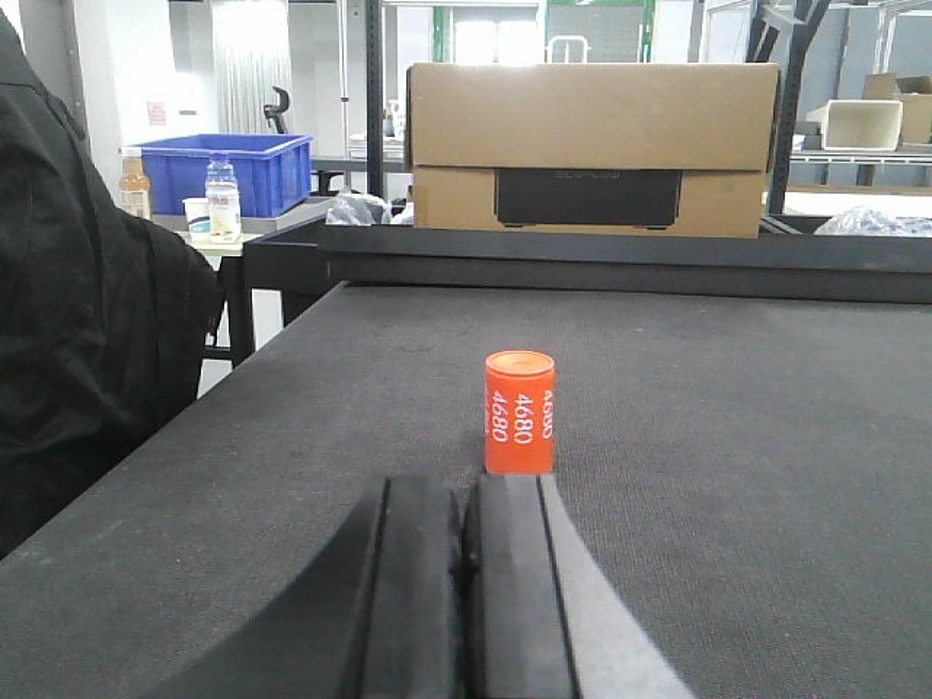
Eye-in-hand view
Tell me how wide the cardboard box @ 626,149 is. Report lengths in cm. Round it. Tell me briefly. Maybe 21 centimetres.
distance from camera to the cardboard box @ 626,149 (cm)? Round it. Tell me briefly. 93 centimetres from the camera.
What's the distance to the blue bin from the camera position (cm)? Round it. Tell me briefly. Depth: 155 centimetres.
